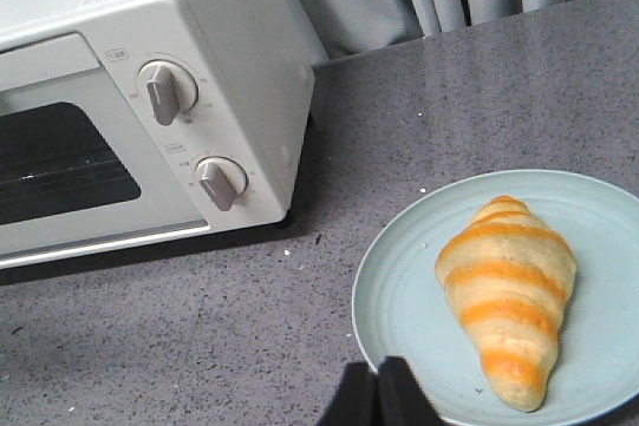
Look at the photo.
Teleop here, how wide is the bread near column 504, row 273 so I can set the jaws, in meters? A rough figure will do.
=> 0.07 m.
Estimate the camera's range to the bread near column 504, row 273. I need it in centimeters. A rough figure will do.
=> 33 cm.
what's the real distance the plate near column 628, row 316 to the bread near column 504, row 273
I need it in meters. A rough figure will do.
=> 0.08 m.
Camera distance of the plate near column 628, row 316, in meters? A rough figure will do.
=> 0.34 m.
